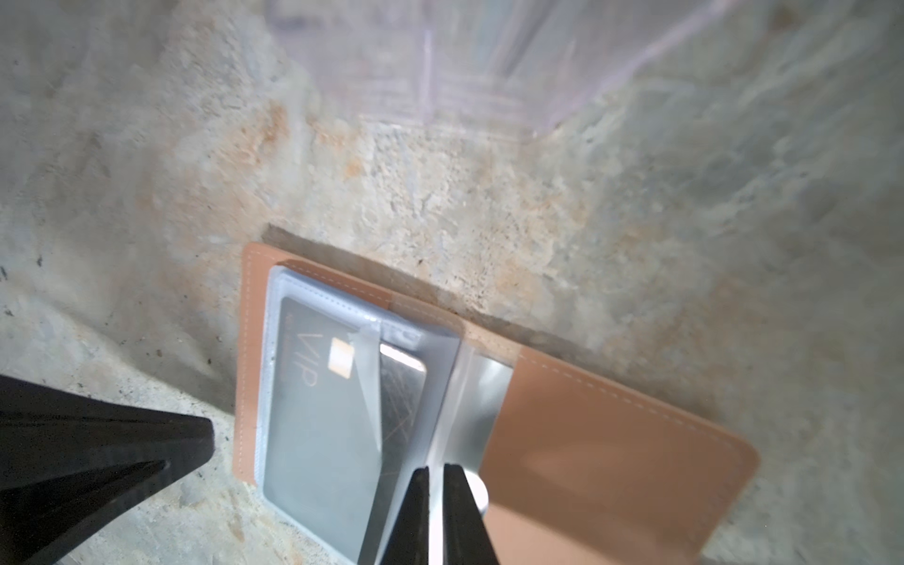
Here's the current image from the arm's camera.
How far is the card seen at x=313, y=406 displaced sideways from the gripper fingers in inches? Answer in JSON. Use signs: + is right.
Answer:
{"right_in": -1.8}
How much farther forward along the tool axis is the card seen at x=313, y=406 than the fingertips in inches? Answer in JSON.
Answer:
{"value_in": 1.2}
